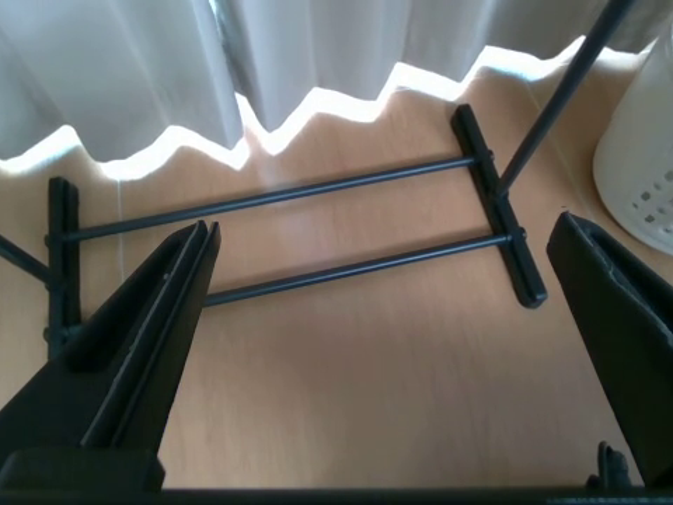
Input: How much farther away does pixel <32, 310> sit than pixel <293, 480>?
Output: ~11.2 cm
Input: How much farther away does pixel <159, 192> sit than pixel <332, 389>?
Output: ~13.9 cm
Input: 200 cm: is pixel <418, 378> farther than that from the camera?
Output: no
